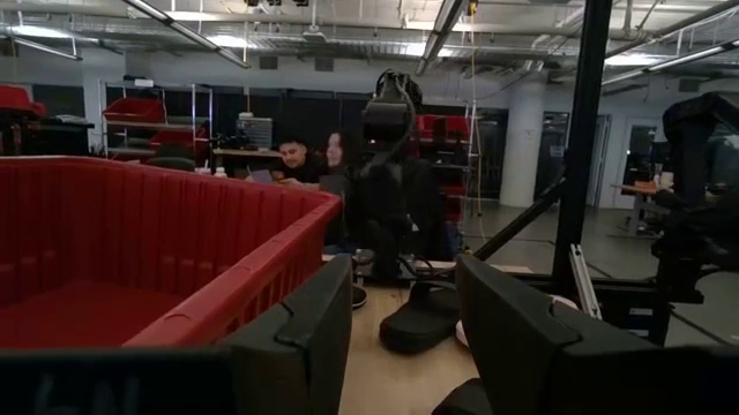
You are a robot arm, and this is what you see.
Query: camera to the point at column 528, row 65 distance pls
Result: Roughly 20.7 feet.
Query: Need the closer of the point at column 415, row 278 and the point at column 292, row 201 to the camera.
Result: The point at column 292, row 201.
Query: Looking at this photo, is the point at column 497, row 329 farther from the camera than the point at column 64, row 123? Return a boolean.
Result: False
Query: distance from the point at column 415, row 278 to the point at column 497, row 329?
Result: Roughly 2.4 feet.
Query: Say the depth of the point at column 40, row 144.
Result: Roughly 10.8 feet.
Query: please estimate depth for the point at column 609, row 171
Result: Roughly 20.0 feet.
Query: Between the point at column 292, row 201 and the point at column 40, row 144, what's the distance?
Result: Roughly 13.0 feet.
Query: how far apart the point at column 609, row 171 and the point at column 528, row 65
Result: Roughly 7.3 feet.
